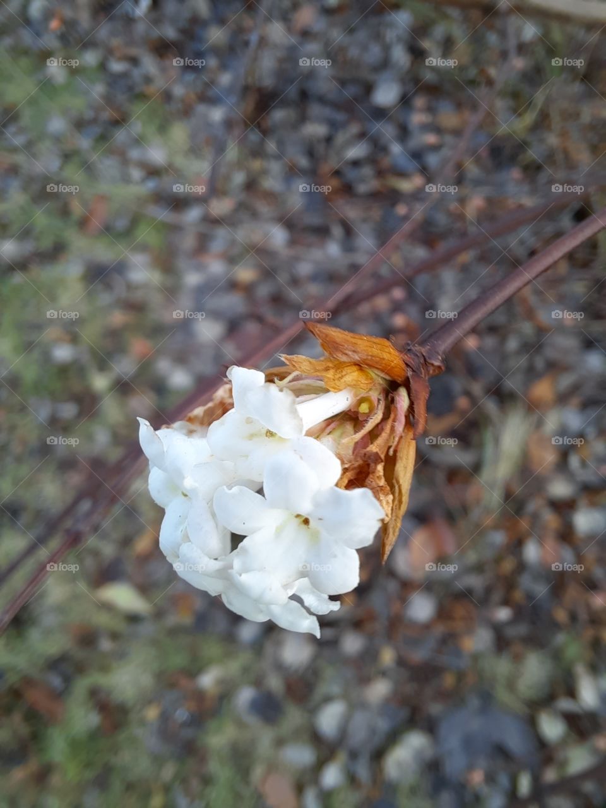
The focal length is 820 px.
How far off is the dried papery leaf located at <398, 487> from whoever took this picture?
0.084 m

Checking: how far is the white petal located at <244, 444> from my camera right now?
0.079 m

